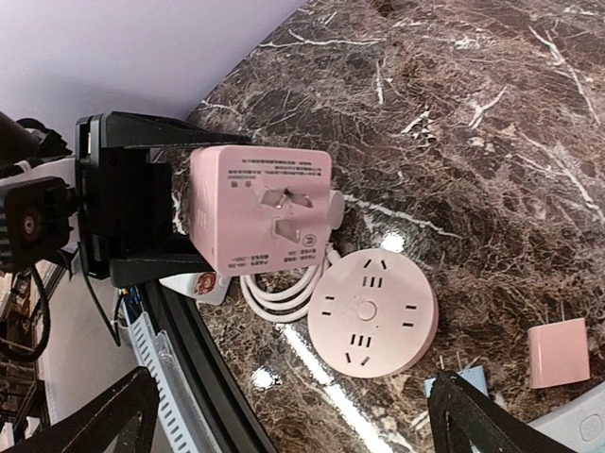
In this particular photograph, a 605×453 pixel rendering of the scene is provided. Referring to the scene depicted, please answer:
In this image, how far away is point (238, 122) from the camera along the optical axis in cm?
48.2

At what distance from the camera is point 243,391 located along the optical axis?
0.287 meters

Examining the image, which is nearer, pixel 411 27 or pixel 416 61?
pixel 416 61

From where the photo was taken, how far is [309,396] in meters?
0.253

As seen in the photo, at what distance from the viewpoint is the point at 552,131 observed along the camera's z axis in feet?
0.736

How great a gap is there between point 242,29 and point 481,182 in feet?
1.884

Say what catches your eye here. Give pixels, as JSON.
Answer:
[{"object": "coiled white cable", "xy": [284, 294]}]

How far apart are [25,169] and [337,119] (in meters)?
0.326

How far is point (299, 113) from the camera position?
0.414 metres

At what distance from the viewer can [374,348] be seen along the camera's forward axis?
21.6 centimetres

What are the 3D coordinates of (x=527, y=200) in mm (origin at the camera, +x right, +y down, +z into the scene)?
(194, -22, 220)

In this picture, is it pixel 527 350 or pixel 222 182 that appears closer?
pixel 222 182

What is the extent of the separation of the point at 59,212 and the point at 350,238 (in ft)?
0.781

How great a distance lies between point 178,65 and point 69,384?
65.8 cm

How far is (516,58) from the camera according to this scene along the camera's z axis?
10.63 inches

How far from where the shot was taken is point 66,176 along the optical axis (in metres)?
0.158

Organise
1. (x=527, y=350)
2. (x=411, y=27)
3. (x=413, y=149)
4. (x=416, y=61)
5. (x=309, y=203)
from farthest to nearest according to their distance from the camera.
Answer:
(x=411, y=27), (x=416, y=61), (x=413, y=149), (x=527, y=350), (x=309, y=203)

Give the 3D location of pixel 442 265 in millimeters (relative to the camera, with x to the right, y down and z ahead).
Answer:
(121, 31, 242)
